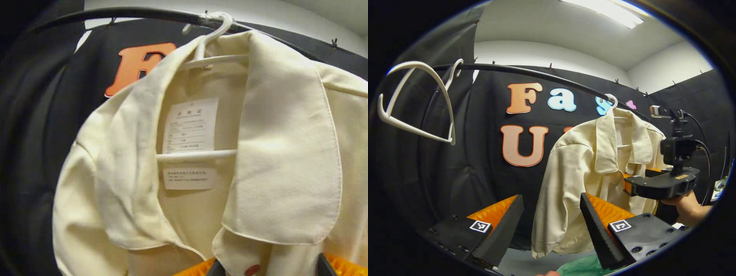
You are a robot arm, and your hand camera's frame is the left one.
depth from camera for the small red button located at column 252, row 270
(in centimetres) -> 10.5
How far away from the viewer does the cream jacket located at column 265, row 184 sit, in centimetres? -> 10.1
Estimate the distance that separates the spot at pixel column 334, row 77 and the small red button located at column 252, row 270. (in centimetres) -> 18.2
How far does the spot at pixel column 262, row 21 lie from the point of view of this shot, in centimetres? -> 141.1
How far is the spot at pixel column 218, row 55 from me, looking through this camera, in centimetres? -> 19.2
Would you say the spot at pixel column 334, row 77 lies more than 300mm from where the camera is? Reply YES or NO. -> NO
